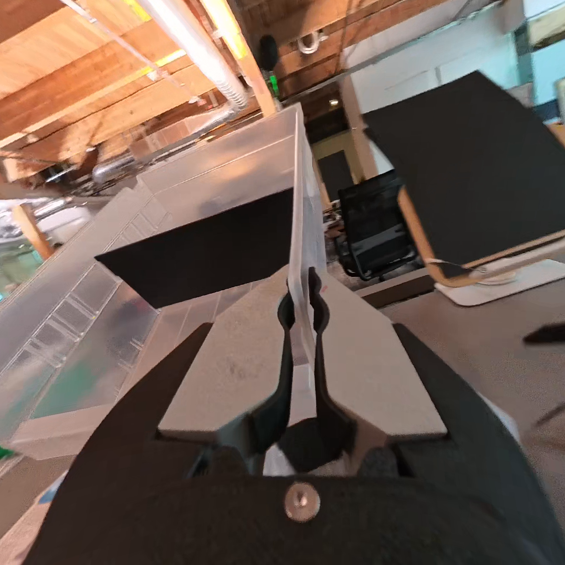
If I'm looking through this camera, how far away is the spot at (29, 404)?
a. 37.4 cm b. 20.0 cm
b
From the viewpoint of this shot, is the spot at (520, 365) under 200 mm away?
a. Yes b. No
b
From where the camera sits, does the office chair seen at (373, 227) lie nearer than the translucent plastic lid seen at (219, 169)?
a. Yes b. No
b
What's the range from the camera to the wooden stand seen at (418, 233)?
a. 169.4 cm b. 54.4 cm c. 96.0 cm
b
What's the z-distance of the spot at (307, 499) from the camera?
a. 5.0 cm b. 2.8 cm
a
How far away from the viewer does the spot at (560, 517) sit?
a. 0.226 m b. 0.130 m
a
